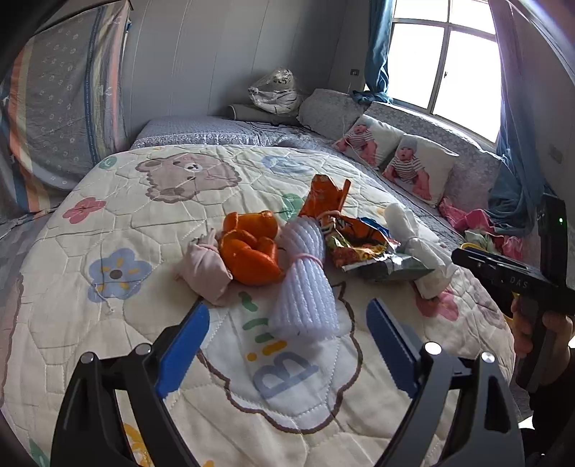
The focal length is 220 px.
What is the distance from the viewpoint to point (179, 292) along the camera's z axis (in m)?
0.181

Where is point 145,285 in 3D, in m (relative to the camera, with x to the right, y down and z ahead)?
(-0.136, 0.039, 0.177)

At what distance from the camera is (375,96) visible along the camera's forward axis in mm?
1456

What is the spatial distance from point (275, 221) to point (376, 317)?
0.183m

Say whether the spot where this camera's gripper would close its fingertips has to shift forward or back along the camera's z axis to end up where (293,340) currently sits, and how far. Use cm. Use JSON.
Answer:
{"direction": "forward", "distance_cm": 3.6}

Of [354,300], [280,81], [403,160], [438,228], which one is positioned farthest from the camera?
[280,81]

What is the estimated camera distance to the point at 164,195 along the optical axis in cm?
30.2

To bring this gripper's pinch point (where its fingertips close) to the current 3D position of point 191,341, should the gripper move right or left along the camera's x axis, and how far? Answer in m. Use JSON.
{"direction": "left", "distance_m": 0.043}

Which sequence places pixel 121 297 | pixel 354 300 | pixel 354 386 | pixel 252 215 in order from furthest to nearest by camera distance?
pixel 252 215 > pixel 354 300 > pixel 121 297 > pixel 354 386

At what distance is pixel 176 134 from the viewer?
43.39 inches

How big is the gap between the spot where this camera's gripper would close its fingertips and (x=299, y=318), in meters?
0.029

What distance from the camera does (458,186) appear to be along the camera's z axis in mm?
964

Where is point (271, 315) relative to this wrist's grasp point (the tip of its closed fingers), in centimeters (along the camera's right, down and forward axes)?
(-1.2, 2.1, 3.6)

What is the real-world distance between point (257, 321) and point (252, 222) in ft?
0.376

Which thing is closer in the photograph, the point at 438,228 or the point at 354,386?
the point at 354,386

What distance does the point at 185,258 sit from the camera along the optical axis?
18.5 cm

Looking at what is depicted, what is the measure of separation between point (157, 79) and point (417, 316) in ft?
7.816

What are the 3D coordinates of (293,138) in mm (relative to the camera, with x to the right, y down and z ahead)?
(41, -754, 1439)

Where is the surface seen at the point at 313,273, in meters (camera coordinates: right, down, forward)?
(0.022, 0.024, 0.186)

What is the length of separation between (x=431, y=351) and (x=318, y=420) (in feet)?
0.334

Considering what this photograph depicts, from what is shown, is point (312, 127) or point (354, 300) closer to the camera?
point (354, 300)

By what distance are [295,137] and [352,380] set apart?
1.592 metres

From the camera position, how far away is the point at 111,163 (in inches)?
14.67

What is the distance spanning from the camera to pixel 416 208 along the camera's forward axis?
2.828ft

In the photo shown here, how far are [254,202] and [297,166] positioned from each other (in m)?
0.199

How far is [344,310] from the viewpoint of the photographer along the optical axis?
0.201 meters

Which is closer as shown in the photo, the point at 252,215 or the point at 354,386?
the point at 354,386
